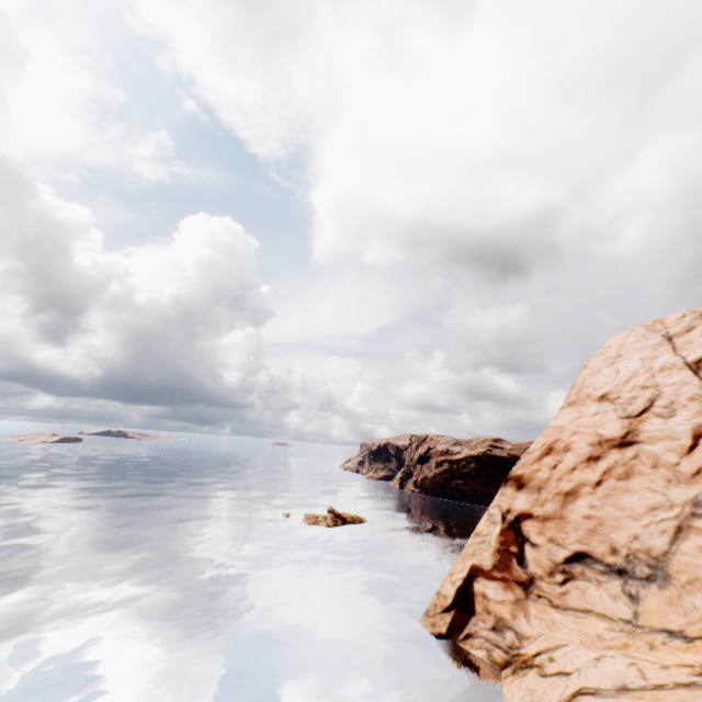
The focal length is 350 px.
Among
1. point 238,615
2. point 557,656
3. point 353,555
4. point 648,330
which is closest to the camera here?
point 557,656

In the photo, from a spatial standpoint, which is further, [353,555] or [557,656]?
[353,555]

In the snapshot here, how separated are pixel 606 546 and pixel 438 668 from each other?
16072 mm

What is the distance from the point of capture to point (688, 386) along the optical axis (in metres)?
28.8

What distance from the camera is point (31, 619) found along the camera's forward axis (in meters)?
23.4

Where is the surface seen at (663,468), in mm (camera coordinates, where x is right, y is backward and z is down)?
(23977, -26969, 9060)

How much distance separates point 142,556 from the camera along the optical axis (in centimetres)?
3544

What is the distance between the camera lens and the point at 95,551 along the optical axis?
35.9 m

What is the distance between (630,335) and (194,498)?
7029cm

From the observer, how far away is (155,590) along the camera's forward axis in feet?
94.2

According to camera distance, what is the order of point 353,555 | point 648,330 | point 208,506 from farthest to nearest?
point 208,506 → point 353,555 → point 648,330

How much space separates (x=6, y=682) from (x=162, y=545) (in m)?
22.0

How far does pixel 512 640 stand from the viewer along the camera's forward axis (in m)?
23.1

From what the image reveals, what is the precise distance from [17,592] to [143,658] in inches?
573

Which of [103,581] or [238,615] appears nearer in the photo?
[238,615]

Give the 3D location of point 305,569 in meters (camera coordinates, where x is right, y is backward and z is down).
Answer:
(-4.59, -35.38, 22.05)

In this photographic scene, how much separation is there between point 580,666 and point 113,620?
1132 inches

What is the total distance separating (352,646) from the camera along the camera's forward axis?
23.2 meters

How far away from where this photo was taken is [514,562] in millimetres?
29969

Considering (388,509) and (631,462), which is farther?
(388,509)

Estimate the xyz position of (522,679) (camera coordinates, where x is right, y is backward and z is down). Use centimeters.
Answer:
(968, -1980, 1853)

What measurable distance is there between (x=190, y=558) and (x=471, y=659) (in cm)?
2753

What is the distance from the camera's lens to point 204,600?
27.7 meters
